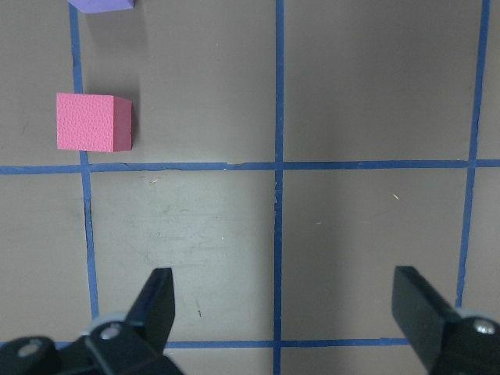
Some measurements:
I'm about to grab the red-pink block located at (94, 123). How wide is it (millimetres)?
76 millimetres
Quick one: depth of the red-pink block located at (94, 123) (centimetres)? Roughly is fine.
38 centimetres
